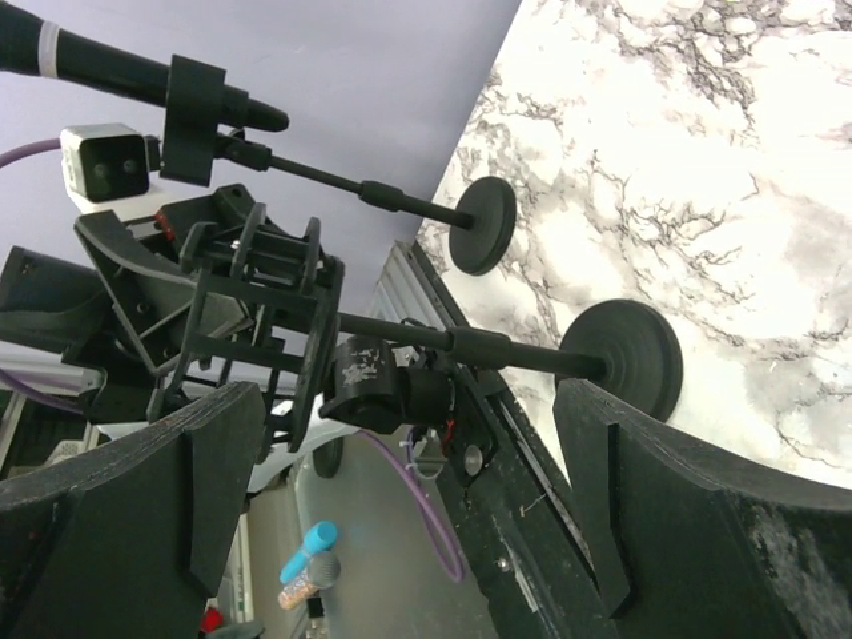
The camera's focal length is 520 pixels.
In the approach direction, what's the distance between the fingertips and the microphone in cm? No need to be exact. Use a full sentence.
Counting only the direction the gripper points, the microphone is ahead of the jaw tips by 29 cm.

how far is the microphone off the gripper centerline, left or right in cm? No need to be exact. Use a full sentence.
Laterally, the microphone lies away from the gripper tips by 26 cm left.

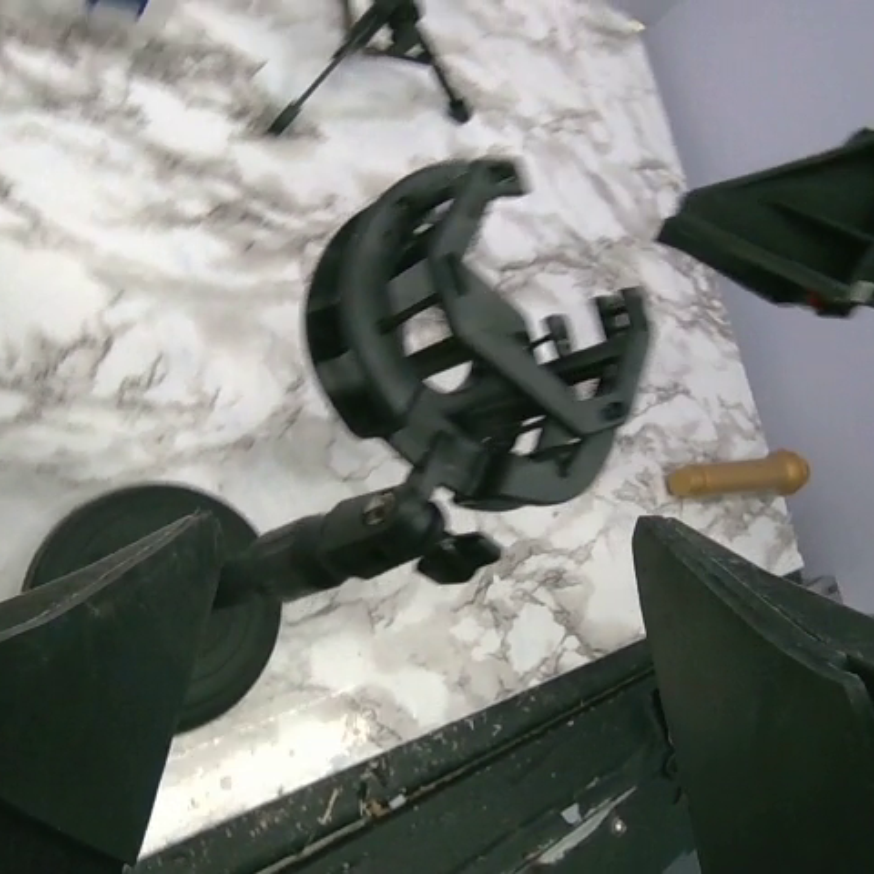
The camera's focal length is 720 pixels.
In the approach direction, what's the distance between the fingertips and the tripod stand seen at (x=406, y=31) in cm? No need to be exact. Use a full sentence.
Counting only the direction the gripper points, the tripod stand seen at (x=406, y=31) is ahead of the jaw tips by 43 cm.

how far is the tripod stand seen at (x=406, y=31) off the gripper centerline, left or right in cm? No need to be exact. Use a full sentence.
Laterally, the tripod stand seen at (x=406, y=31) lies away from the gripper tips by 3 cm left.

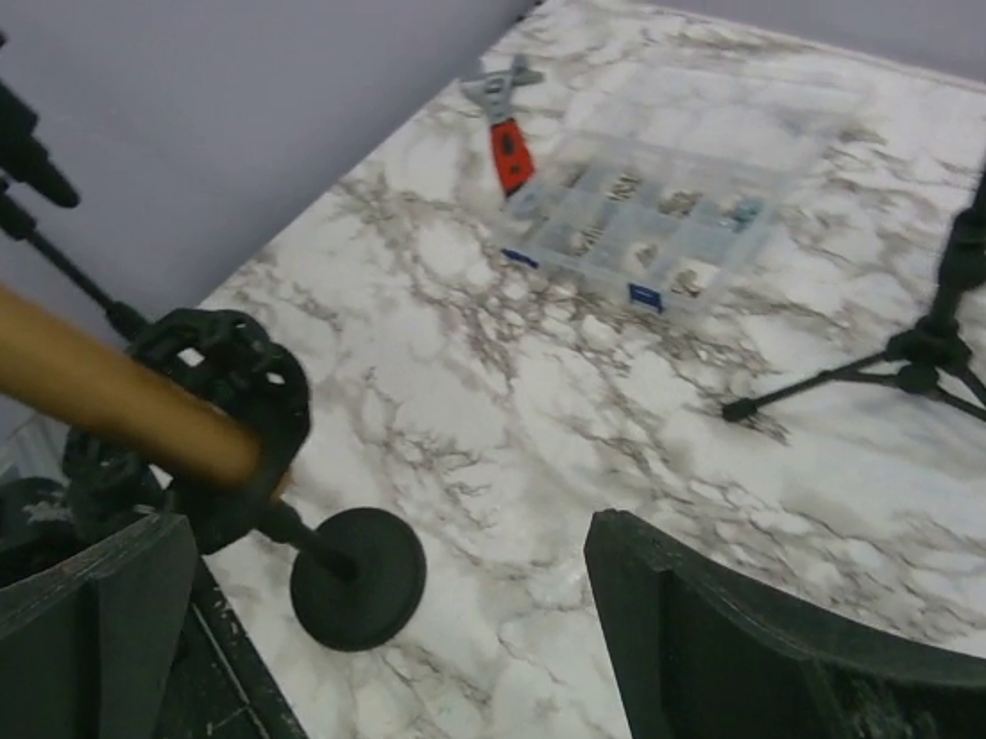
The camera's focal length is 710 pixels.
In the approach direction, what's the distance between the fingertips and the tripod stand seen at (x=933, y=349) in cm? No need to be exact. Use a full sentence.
Counting only the direction the gripper points, the tripod stand seen at (x=933, y=349) is ahead of the jaw tips by 21 cm.

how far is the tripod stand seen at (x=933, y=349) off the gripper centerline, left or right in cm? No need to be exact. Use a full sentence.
Laterally, the tripod stand seen at (x=933, y=349) lies away from the gripper tips by 30 cm right.

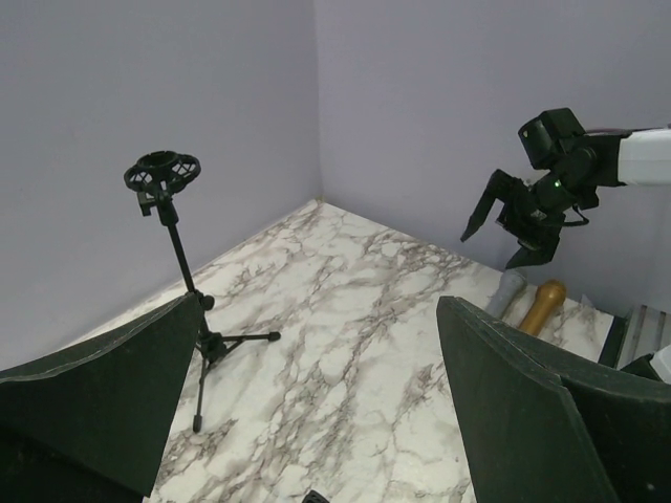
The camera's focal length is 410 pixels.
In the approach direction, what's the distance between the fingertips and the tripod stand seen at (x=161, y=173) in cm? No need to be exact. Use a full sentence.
Counting only the direction the gripper points, the tripod stand is ahead of the jaw tips by 32 cm.

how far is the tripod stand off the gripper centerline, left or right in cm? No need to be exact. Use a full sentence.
Laterally, the tripod stand lies away from the gripper tips by 21 cm left.

